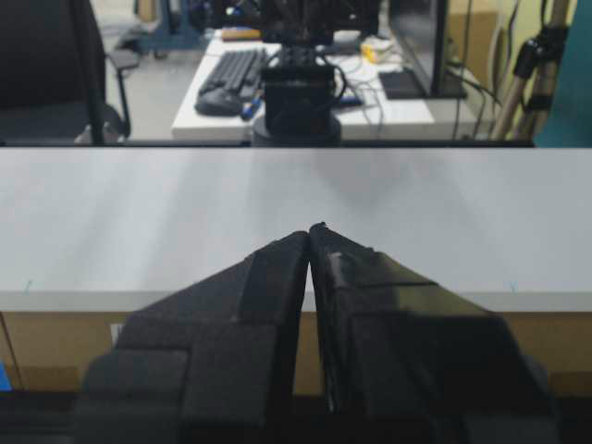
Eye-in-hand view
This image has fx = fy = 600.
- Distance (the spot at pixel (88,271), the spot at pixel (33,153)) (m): 0.221
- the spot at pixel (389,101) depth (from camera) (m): 1.157
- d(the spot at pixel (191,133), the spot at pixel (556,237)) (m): 0.794
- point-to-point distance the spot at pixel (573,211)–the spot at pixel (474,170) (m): 0.093
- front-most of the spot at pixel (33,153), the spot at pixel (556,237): spot at pixel (556,237)
